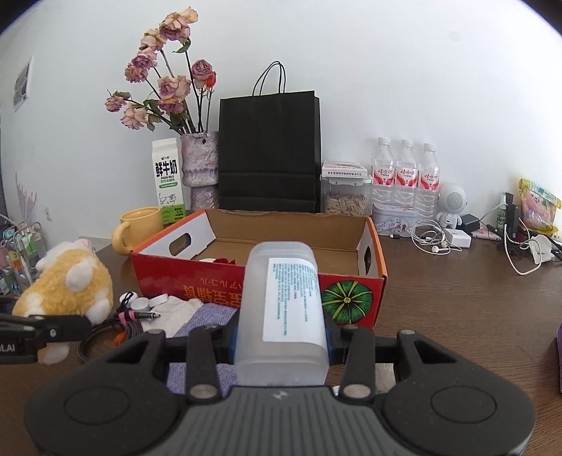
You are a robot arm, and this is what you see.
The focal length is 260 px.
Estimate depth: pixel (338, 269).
About 41.7 centimetres.
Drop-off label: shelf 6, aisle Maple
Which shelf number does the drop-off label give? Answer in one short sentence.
The label gives shelf 6.
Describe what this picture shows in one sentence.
A black gripper holds a pale, rounded object with a label above a dark wooden table cluttered with household items against a white wall.
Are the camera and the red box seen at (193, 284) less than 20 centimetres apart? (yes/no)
No.
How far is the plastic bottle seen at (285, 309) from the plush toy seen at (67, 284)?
About 15.1 centimetres.
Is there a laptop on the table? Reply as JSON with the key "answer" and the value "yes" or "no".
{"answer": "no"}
